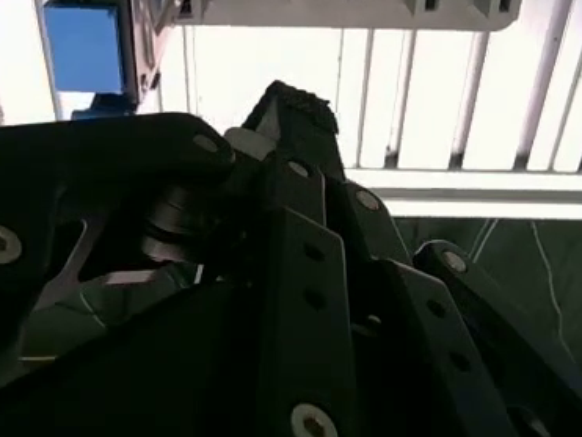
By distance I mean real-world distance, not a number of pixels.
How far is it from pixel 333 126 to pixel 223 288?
0.077 m

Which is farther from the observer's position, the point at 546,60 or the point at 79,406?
the point at 546,60

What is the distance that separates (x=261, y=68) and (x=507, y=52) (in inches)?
5.41

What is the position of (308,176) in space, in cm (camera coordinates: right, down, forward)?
(0.3, -0.8, 12.1)

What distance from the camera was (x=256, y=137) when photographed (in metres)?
0.136

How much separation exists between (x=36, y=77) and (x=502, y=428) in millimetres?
336

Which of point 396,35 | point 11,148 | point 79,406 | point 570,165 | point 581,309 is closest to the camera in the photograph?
point 79,406

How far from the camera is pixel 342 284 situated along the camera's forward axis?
0.303 feet

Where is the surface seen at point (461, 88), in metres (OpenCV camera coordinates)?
(0.098, -0.075, 0.359)

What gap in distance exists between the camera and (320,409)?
0.227 feet

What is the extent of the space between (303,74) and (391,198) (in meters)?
0.105

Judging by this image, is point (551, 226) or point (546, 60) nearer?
point (546, 60)

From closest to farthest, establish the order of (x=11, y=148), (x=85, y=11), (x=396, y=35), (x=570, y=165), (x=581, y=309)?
(x=11, y=148) < (x=85, y=11) < (x=396, y=35) < (x=570, y=165) < (x=581, y=309)

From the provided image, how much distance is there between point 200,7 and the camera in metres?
0.280

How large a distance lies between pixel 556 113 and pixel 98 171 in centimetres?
33.9

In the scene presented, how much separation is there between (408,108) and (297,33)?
0.081 m

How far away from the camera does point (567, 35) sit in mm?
340

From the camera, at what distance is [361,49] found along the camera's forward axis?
13.47 inches

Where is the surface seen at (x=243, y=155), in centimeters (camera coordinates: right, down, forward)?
(-0.9, -1.3, 12.4)

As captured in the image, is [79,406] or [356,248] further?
[356,248]

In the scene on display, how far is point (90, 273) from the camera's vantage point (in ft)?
0.331

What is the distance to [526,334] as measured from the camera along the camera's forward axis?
109 mm

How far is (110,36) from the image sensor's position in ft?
0.556
